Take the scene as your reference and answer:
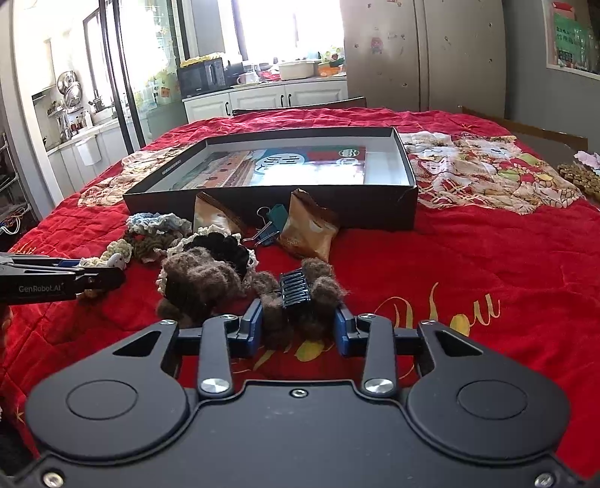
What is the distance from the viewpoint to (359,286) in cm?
18.6

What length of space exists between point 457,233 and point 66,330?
349mm

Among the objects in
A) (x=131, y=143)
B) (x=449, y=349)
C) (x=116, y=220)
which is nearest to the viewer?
(x=449, y=349)

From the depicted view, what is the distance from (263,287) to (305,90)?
1.890 m

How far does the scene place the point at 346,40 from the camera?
117.8 centimetres

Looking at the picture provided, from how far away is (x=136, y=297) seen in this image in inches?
7.68

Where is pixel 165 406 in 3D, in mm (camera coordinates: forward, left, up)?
(45, 27, -35)

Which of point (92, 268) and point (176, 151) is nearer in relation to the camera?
point (92, 268)

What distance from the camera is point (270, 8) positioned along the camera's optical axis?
177.7 centimetres

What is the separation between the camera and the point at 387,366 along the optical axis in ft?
0.211

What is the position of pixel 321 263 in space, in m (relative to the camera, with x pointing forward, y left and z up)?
(0.147, -0.012, -0.014)

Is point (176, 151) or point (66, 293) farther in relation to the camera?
point (176, 151)

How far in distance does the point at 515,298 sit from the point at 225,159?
0.421 m

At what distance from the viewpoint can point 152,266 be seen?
226 mm

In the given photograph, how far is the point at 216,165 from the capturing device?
41.1 cm

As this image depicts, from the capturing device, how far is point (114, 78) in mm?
1389

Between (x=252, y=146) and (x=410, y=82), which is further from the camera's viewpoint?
(x=410, y=82)

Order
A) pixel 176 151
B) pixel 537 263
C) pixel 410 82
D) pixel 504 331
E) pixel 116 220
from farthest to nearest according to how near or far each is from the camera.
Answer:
pixel 410 82, pixel 176 151, pixel 116 220, pixel 537 263, pixel 504 331

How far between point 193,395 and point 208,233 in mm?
134

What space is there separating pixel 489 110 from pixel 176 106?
7.562 ft

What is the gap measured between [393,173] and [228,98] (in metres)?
1.958

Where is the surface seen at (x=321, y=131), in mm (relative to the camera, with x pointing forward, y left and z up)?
(405, -36, 159)

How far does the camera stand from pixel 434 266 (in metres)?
0.190
